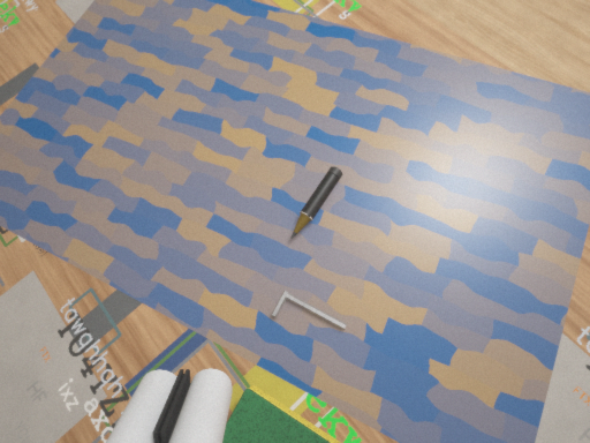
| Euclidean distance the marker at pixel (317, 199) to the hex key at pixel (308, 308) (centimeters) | 10.7 |
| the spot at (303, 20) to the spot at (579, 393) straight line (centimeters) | 48.6 |
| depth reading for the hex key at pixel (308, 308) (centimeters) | 32.5 |
